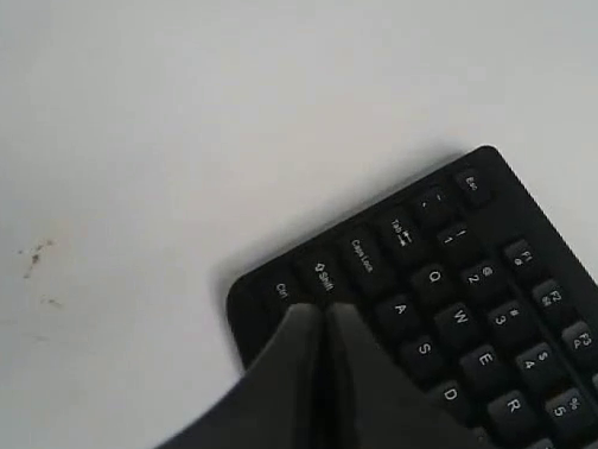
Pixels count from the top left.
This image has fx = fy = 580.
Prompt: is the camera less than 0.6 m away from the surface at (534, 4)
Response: yes

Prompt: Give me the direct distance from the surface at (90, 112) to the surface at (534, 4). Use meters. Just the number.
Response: 0.240

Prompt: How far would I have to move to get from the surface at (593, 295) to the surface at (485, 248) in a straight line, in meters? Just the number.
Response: 0.045

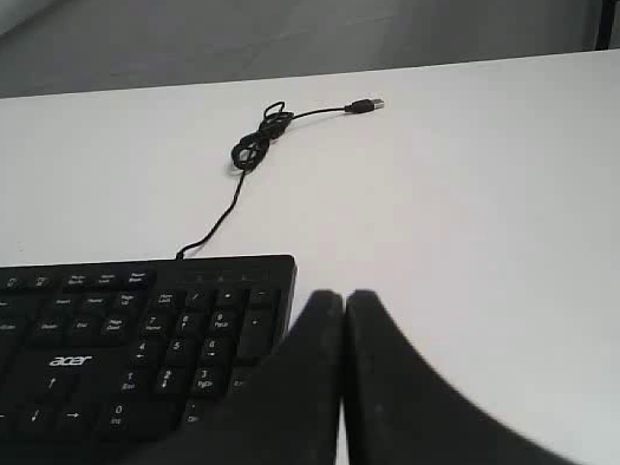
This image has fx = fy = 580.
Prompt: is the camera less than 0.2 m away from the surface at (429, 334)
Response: no

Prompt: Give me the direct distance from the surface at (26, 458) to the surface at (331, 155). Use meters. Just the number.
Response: 0.323

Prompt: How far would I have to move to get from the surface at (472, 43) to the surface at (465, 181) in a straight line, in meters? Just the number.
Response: 0.657

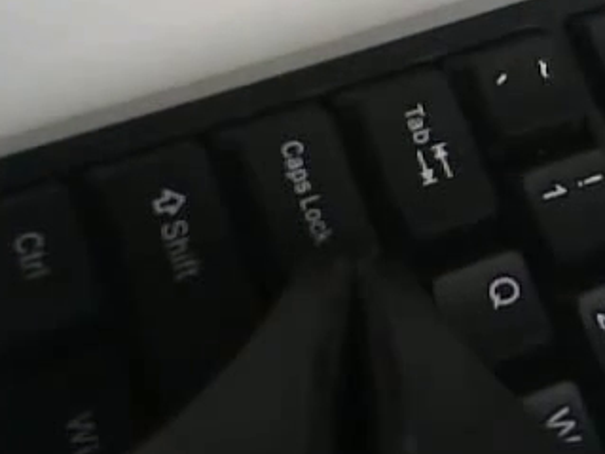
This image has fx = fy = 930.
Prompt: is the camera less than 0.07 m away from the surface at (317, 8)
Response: no

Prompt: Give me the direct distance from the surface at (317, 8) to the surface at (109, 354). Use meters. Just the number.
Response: 0.068

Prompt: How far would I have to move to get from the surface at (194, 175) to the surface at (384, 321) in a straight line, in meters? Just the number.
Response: 0.045

